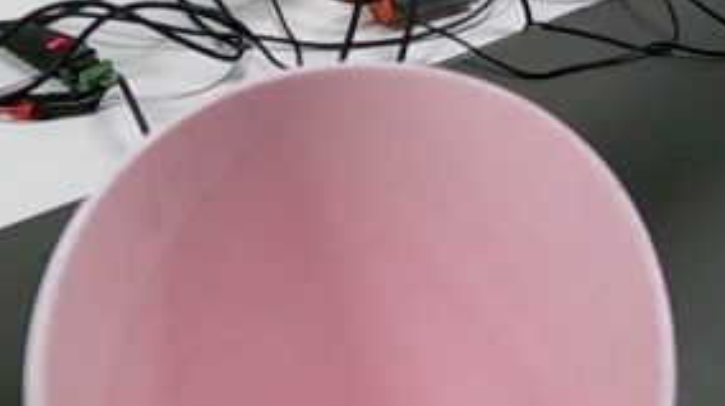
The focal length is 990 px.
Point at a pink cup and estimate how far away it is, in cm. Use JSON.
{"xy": [351, 366], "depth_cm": 17.9}
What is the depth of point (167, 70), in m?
0.692
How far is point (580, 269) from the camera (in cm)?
13.9
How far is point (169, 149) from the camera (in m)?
0.135
